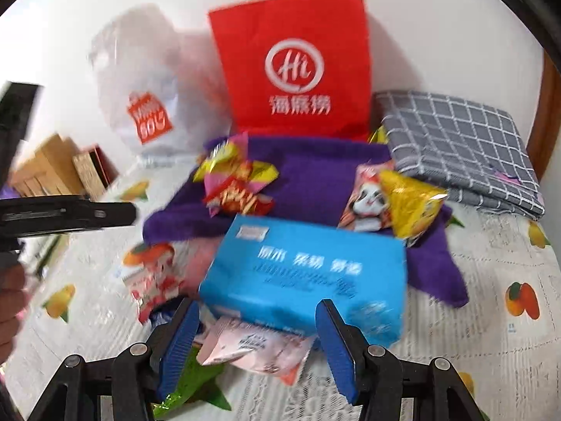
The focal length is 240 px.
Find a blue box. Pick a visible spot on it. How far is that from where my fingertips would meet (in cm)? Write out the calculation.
Where the fingertips would meet: pixel (259, 307), depth ≈ 12.9 cm
Blue box: pixel (306, 272), depth ≈ 16.9 cm
Ahead = object depth − fingertip depth = 16.9 − 12.9 = 4.0 cm
Right of the fingertips ≈ 3.4 cm
Down from the fingertips ≈ -1.4 cm
Distance = √(ahead² + right² + down²) = √(4.0² + 3.4² + (-1.4)²) = 5.4 cm
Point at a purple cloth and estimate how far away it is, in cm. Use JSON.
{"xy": [315, 179], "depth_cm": 32.9}
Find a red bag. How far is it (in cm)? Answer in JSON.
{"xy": [291, 63], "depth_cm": 27.2}
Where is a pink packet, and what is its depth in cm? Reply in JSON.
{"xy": [256, 346], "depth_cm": 16.9}
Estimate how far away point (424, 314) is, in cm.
18.1
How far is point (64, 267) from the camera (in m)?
0.31
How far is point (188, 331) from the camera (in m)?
0.10
